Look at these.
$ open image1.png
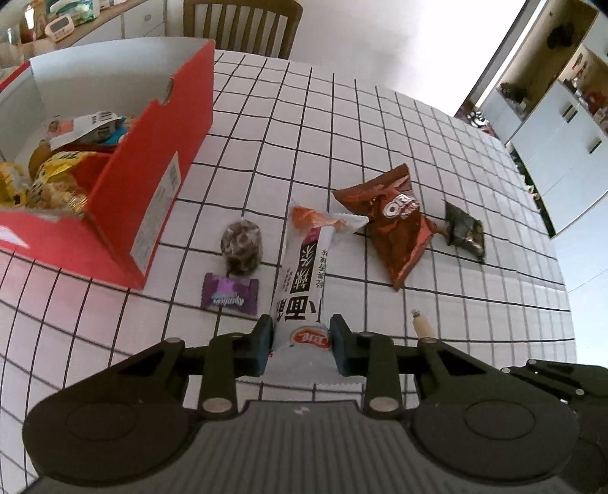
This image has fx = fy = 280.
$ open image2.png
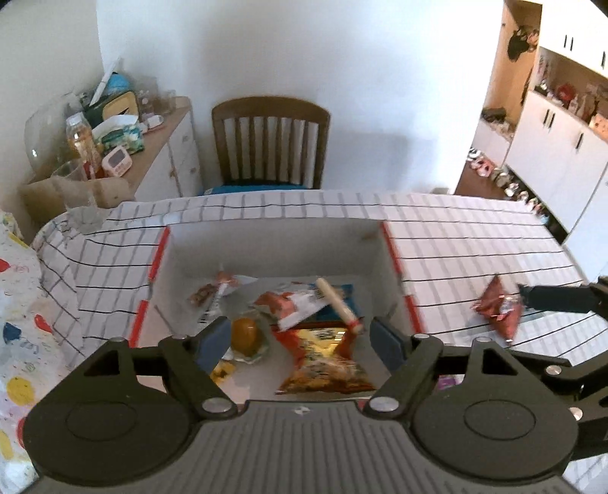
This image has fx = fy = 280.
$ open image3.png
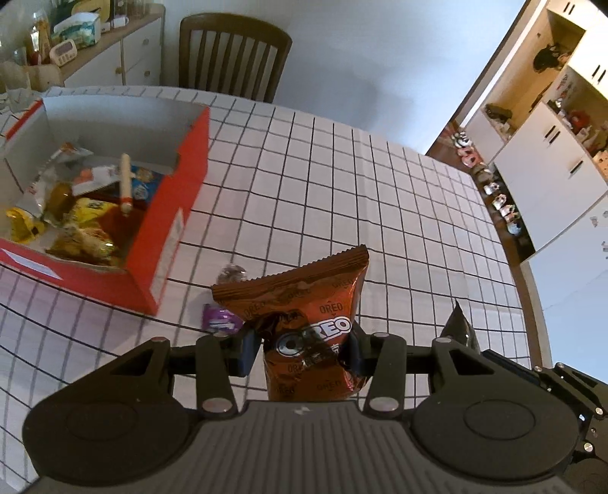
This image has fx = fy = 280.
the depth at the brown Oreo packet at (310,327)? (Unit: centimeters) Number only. 11.0
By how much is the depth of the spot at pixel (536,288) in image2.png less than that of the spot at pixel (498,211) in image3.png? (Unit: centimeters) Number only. 157.8
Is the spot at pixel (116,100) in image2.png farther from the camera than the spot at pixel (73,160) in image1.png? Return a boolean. true
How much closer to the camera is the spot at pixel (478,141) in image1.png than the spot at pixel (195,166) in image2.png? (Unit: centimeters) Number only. 59.2
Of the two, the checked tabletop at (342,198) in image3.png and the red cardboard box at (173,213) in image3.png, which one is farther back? checked tabletop
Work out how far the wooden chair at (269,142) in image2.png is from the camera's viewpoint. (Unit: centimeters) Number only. 104.6
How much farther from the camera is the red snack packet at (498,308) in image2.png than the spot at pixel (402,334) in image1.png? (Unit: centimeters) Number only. 10.4
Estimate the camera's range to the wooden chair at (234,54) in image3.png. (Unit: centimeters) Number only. 84.0
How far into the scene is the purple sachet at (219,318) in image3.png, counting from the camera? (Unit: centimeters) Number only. 25.9
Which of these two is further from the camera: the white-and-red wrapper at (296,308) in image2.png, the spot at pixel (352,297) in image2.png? spot at pixel (352,297) in image2.png
